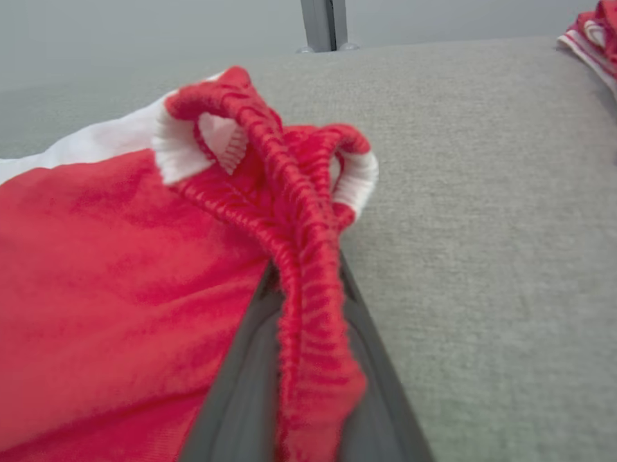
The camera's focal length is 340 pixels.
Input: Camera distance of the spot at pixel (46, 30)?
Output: The depth is 58.5 centimeters.
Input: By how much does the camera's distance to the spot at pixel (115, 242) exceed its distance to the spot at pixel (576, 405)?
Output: 4.0 centimeters, approximately.
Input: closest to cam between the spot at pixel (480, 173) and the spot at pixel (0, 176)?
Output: The closer one is the spot at pixel (480, 173).
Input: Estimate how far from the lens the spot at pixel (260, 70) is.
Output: Estimated at 25.9 centimeters.
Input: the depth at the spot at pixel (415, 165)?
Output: Maybe 15.7 centimeters.
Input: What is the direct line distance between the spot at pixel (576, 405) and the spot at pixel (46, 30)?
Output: I'd say 83.8 centimeters.
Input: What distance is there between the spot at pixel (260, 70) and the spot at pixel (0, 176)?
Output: The distance is about 17.9 centimeters.
